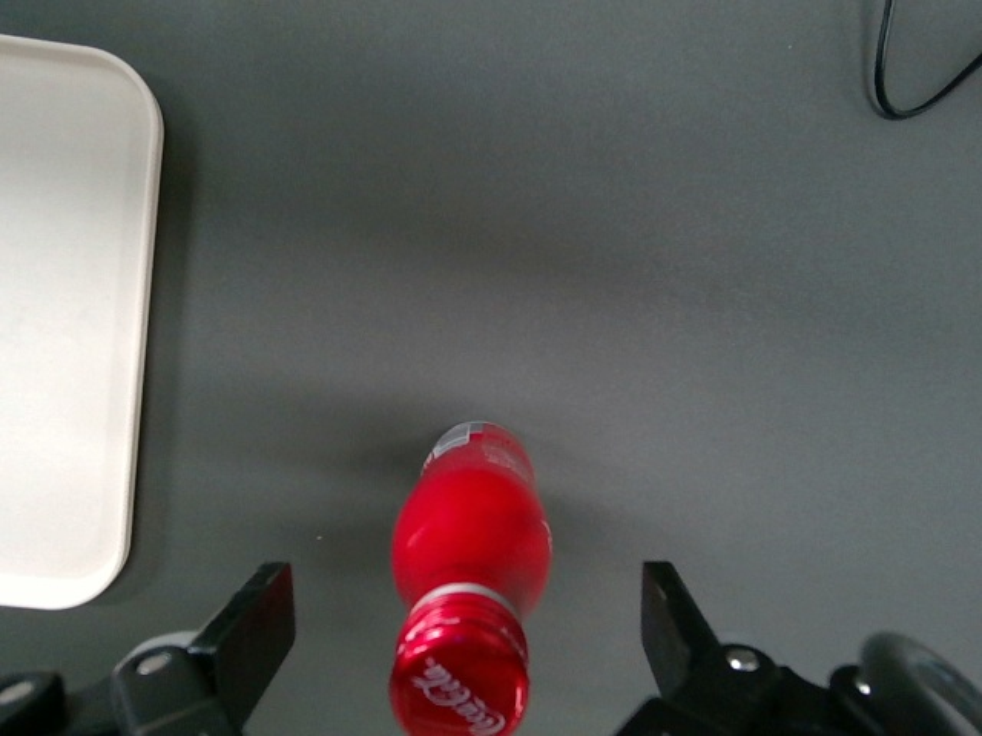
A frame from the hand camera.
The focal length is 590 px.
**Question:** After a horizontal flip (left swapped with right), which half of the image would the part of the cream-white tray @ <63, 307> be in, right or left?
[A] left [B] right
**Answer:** B

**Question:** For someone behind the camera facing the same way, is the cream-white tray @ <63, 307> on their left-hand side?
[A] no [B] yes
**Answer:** B

